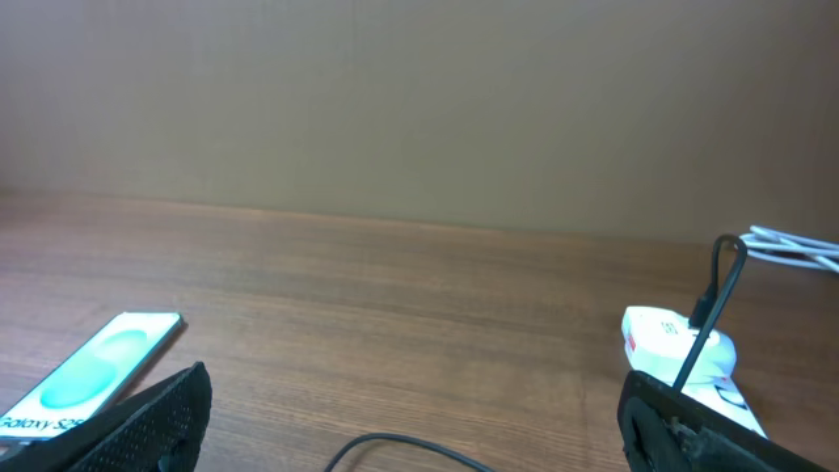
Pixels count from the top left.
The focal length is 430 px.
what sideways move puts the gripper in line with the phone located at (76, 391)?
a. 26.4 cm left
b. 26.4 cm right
a.
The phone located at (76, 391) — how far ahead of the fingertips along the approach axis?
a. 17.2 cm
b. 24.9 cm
a.
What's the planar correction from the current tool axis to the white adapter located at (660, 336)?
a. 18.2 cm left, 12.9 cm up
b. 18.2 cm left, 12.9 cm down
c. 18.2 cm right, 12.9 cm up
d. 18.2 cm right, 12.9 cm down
d.
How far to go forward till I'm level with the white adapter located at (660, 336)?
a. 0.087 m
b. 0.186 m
b.
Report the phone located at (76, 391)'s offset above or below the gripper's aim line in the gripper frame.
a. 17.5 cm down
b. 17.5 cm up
a.
